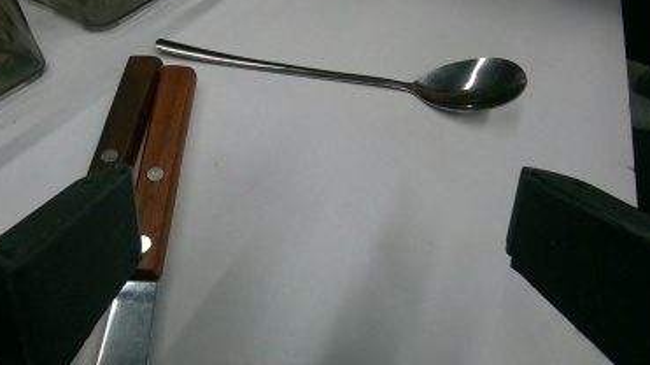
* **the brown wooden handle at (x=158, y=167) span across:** 1.3 centimetres.
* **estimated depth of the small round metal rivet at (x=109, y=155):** 14.3 centimetres.
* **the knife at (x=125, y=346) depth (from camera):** 10.9 centimetres.
